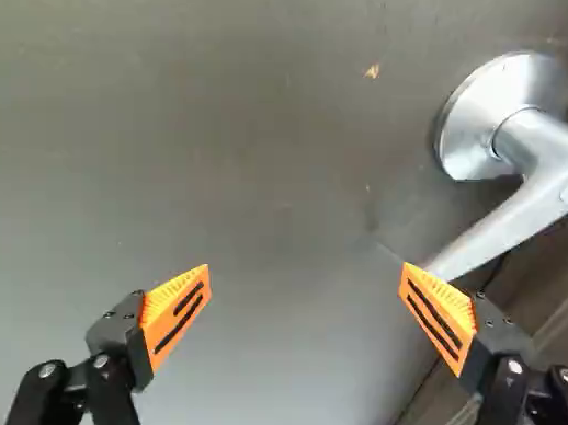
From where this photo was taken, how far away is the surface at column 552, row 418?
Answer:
Approximately 8.7 centimeters
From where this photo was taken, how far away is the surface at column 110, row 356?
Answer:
Approximately 11.0 centimeters
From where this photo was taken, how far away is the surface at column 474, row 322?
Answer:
Approximately 11.6 centimeters
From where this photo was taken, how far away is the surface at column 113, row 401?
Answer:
Approximately 9.4 centimeters
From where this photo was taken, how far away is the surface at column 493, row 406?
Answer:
Approximately 8.3 centimeters
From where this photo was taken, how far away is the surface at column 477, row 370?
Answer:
Approximately 10.4 centimeters
